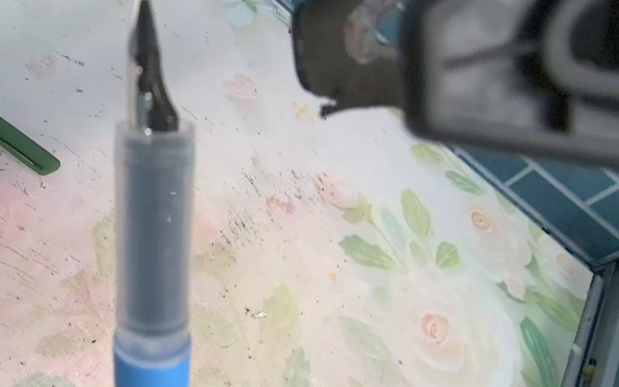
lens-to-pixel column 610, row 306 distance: 23.5 inches
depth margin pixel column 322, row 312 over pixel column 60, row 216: 3.3 inches
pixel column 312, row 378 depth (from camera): 14.1 inches
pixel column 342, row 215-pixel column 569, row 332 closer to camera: pixel column 342, row 215
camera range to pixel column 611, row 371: 21.0 inches
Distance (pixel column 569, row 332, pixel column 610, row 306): 3.2 inches
